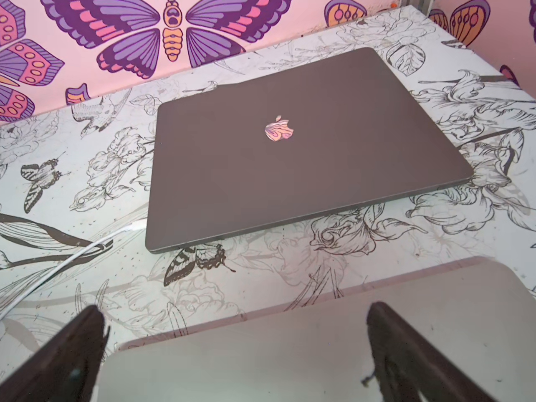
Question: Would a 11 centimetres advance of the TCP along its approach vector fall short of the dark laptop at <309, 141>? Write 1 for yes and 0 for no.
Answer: 1

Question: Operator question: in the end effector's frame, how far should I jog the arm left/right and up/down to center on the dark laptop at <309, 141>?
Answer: The sideways and vertical offset from the gripper's axis to the dark laptop at <309, 141> is 3.1 inches right and 1.2 inches down.

